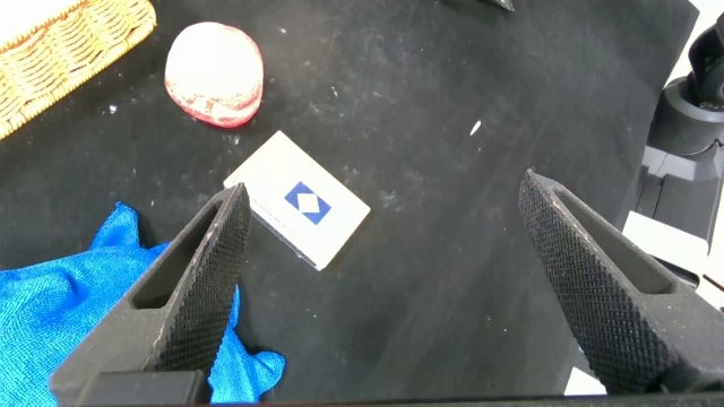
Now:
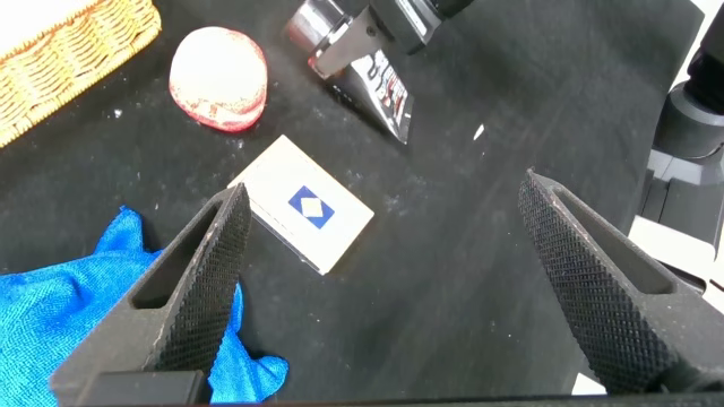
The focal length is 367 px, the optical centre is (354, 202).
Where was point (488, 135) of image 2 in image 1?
[484, 130]
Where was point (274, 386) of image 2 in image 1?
[271, 381]
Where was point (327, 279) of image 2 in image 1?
[324, 275]
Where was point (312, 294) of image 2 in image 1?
[309, 290]
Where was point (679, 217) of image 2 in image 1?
[673, 213]
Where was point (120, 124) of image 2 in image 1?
[115, 120]
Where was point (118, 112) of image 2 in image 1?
[113, 108]
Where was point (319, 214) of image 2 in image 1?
[316, 209]
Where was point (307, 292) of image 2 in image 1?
[303, 287]
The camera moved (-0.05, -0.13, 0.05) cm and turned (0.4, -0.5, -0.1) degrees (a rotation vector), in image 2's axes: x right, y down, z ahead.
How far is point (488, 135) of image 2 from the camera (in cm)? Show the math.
In image 1: (484, 130)
Lens distortion: small
Corrected for the turn = (484, 130) rotated by (-0.4, 0.5, 0.1) degrees = (488, 133)
Shift in y = 133 - 135 = -2 px, too small to triangulate
Estimated depth ~ 37.3 cm
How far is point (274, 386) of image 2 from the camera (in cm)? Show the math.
In image 1: (271, 381)
Lens distortion: small
Corrected for the turn = (271, 381) rotated by (-0.4, 0.5, 0.1) degrees = (274, 384)
Shift in y = 384 - 386 = -2 px, too small to triangulate
Estimated depth ~ 24.2 cm
